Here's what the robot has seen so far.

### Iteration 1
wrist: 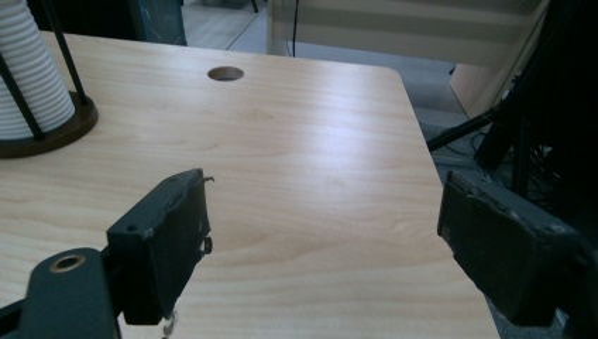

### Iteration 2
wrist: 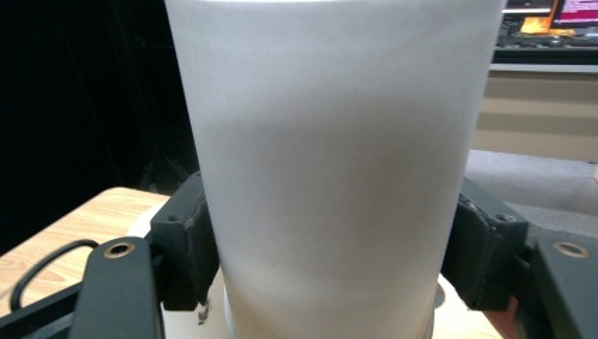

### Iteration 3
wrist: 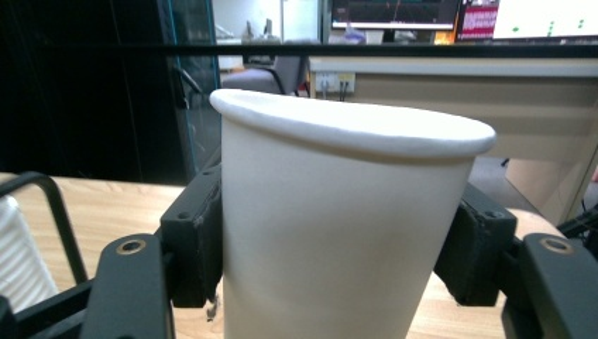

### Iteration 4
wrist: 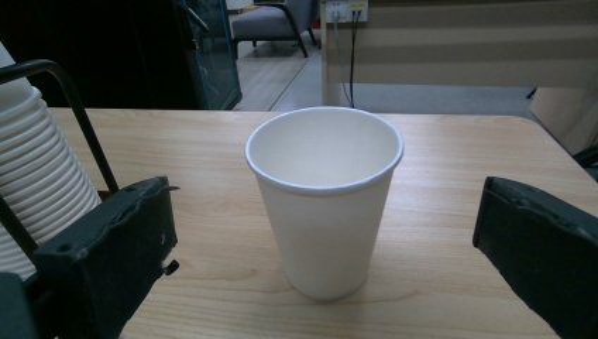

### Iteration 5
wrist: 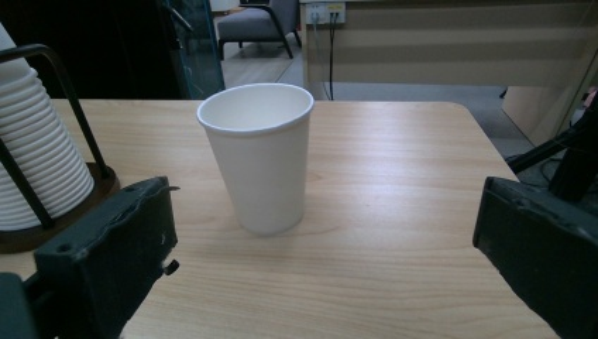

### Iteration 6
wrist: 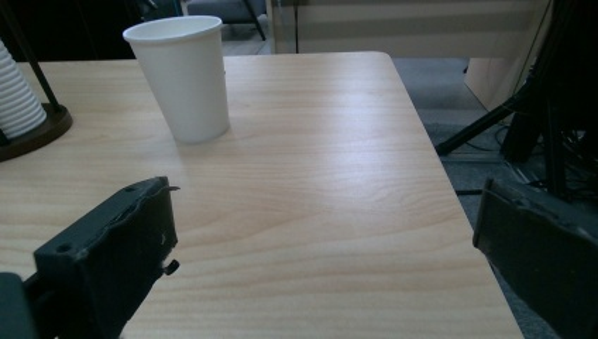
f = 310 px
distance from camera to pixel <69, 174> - 24.3 cm
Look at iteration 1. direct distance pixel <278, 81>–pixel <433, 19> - 131.9 cm
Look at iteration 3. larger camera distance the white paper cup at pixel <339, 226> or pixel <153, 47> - Pixel <153, 47>
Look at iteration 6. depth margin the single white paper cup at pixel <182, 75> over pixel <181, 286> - 7.4 cm
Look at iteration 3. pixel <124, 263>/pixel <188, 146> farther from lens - Pixel <188, 146>
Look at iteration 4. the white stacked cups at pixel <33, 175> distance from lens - 16.5 cm
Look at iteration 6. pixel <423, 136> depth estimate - 25.9 cm
